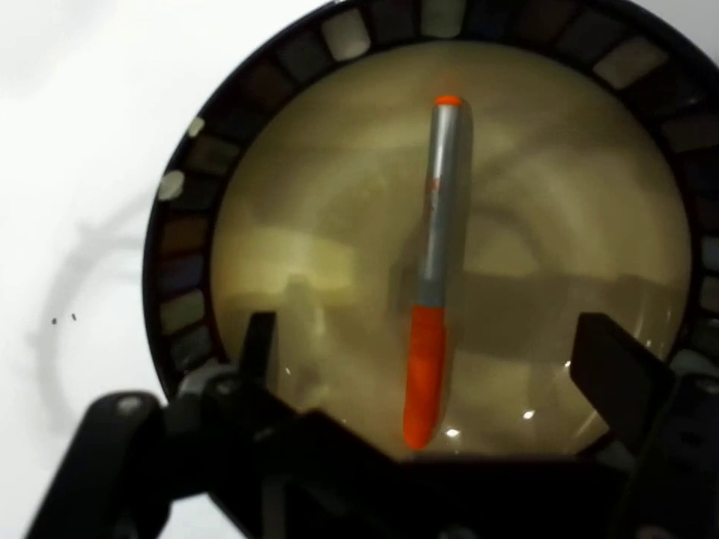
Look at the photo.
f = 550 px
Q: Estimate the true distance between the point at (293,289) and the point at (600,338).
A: about 11.9 cm
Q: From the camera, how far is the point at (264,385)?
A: about 12.5 cm
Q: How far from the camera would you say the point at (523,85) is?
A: about 19.0 cm
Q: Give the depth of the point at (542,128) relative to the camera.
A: about 20.2 cm
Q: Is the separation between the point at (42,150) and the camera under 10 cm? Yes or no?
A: no
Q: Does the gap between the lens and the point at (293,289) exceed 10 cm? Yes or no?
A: yes
